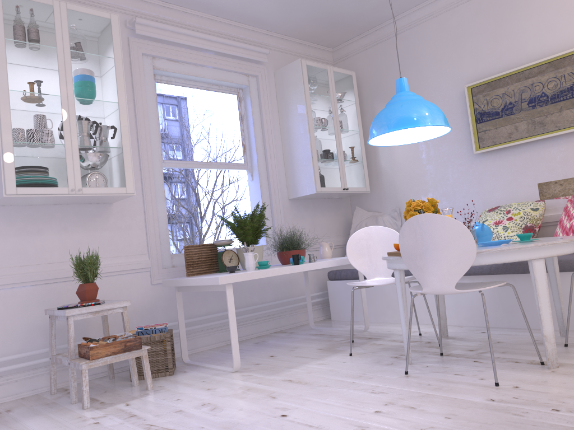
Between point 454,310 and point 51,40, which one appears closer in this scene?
point 51,40

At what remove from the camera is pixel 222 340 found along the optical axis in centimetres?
421

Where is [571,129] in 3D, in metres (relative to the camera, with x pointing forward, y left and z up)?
(3.84, -2.20, 0.66)

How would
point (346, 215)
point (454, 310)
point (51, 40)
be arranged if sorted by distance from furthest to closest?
point (346, 215)
point (454, 310)
point (51, 40)

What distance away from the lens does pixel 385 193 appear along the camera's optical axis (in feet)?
17.2

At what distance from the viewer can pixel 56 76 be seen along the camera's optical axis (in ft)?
10.5

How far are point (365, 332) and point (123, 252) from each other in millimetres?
2002

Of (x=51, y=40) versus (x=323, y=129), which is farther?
(x=323, y=129)

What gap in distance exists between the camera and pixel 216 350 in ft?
13.1

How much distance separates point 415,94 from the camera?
335 cm

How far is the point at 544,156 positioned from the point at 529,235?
155 cm

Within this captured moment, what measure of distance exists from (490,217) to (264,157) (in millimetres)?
2133

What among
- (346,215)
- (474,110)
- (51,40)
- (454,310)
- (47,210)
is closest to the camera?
(51,40)

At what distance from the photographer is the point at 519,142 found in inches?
163

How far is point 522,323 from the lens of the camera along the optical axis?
3.51 m

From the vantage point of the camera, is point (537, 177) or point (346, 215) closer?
point (537, 177)

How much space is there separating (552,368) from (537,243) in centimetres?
62

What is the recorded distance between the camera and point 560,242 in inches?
99.7

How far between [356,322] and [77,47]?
3.20m

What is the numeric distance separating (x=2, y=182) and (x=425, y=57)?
3.81 metres

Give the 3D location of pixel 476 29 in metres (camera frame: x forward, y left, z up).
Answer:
(4.44, -1.69, 1.66)

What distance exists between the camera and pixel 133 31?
4054 millimetres

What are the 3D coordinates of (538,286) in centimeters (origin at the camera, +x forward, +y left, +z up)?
(251, -127, -36)
